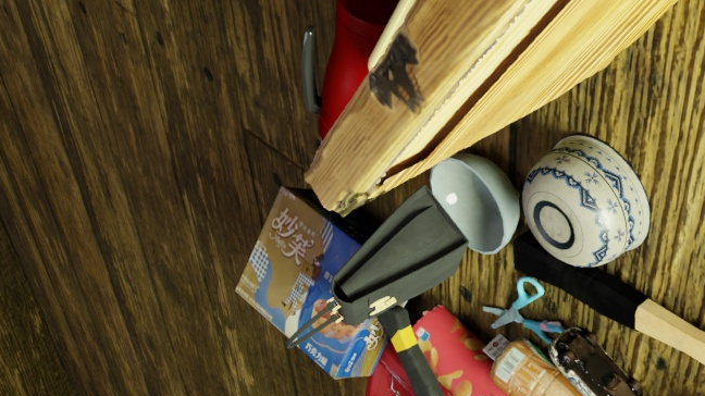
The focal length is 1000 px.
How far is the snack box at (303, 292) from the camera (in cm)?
121.5
